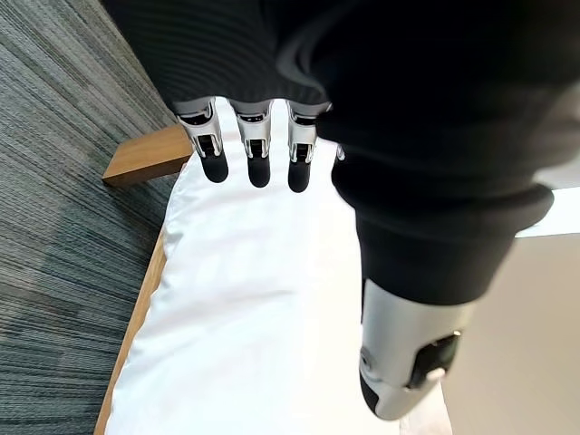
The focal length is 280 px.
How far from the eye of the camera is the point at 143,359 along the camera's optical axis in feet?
1.34

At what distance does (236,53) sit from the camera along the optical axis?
68 millimetres

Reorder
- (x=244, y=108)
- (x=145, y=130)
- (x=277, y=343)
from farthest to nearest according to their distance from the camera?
(x=145, y=130) → (x=277, y=343) → (x=244, y=108)

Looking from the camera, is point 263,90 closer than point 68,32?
Yes

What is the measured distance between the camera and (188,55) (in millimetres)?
71

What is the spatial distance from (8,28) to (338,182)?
1034mm

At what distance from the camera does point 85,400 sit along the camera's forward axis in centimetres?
76.3

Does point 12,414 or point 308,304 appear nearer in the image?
point 308,304

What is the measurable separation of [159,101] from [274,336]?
1.09 m

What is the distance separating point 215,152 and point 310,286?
0.992ft

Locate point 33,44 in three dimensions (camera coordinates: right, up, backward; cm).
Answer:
(-67.2, 48.4, -71.4)

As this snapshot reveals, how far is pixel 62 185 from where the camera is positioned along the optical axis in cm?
76.4

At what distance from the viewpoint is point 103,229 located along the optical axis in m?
0.86

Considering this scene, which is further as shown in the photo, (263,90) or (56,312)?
(56,312)

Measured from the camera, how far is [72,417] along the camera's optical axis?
728 millimetres

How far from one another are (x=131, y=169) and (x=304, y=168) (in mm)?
802

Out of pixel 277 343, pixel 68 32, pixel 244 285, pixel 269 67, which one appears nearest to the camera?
pixel 269 67

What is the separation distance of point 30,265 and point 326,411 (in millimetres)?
766

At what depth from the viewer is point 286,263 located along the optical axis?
1.474ft

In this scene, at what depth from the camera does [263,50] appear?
0.07 metres

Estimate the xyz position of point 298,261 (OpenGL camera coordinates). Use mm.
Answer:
(4, -44, -449)

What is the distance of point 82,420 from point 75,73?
0.96 metres

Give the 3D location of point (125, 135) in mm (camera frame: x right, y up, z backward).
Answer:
(-572, 330, -954)
